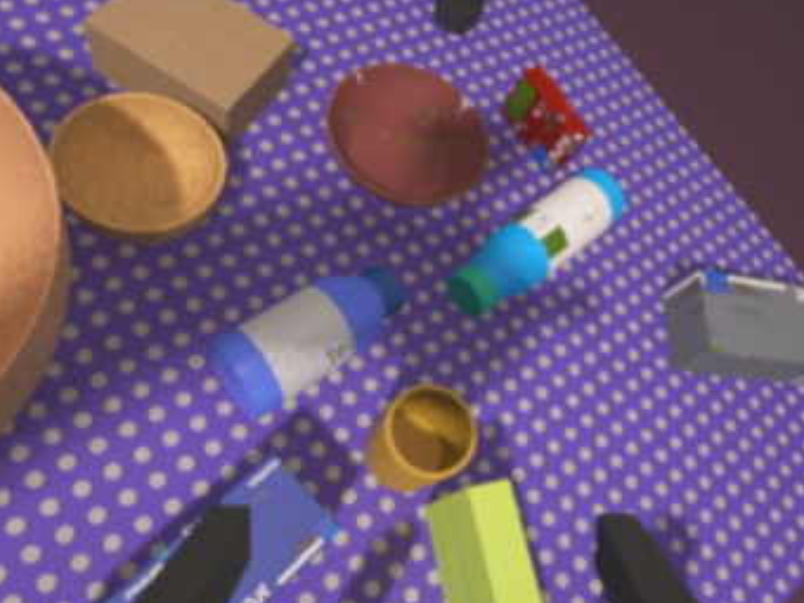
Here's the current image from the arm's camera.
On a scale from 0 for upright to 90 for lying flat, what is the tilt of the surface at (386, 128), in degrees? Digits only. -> 89
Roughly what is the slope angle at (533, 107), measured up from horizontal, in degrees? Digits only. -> 89
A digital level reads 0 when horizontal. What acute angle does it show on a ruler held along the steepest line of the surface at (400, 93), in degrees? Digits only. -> 57
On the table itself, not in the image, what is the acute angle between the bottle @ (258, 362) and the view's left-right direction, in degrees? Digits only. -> 38
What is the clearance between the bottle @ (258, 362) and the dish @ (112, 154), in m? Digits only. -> 0.06
